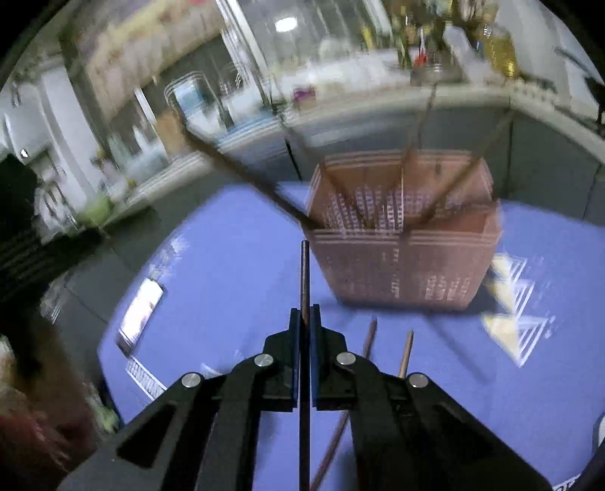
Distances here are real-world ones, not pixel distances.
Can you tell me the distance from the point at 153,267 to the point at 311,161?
51.6cm

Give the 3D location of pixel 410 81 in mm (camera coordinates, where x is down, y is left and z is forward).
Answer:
(-540, -322, 501)

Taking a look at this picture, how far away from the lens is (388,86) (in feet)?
1.72

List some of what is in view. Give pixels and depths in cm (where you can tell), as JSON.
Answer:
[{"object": "dark chopstick", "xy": [304, 279]}, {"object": "phone", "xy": [139, 313], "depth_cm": 37.4}, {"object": "basket", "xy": [404, 257], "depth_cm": 17.6}]

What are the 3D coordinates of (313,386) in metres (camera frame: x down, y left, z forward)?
(0.045, -0.003, 0.073)

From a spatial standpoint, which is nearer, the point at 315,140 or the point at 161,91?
the point at 315,140

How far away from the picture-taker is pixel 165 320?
0.34 meters

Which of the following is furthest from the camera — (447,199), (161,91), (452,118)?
(161,91)

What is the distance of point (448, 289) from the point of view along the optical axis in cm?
18.8

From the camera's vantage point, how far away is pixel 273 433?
0.18 metres

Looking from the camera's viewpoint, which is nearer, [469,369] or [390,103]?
[469,369]

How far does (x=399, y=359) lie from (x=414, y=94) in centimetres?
64.2

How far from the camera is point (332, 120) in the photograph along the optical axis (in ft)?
1.78

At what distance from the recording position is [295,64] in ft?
2.69

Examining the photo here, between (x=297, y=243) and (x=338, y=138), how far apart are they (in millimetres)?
395

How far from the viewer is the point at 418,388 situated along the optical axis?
0.197ft

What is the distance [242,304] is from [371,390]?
26.7 cm

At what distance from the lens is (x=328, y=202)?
8.98 inches
